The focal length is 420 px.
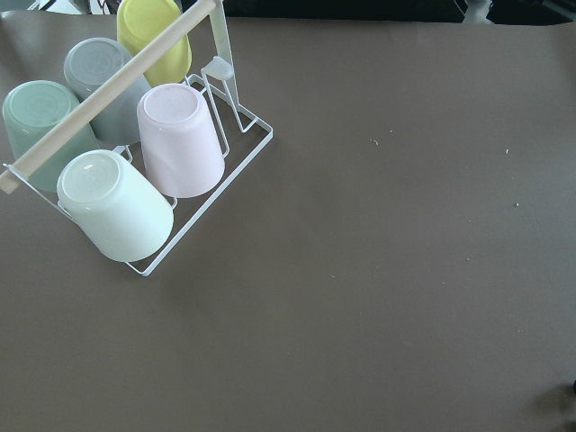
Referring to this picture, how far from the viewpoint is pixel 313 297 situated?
45.2cm

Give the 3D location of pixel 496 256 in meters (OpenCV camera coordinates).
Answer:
(0.237, 0.043, 0.477)

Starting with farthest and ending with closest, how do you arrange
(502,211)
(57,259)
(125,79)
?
(502,211) > (57,259) > (125,79)

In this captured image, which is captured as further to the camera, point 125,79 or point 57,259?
point 57,259

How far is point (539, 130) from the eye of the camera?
1.754 ft

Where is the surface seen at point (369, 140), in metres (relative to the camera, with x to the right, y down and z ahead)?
(0.100, -0.096, 0.519)

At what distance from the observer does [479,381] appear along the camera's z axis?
431mm

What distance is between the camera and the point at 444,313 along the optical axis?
0.452 meters

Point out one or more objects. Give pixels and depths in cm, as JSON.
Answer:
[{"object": "cup rack", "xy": [106, 91], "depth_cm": 32.7}]

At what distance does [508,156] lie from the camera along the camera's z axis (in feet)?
1.707

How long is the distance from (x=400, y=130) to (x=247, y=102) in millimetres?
197

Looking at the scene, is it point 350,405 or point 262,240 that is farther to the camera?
point 262,240

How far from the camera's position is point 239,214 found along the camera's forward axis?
479 millimetres

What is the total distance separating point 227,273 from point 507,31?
51.1 centimetres

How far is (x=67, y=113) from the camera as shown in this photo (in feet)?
1.108

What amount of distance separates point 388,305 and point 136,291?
0.270 meters

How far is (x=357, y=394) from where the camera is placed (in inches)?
16.61

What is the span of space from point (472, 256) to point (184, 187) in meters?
0.325
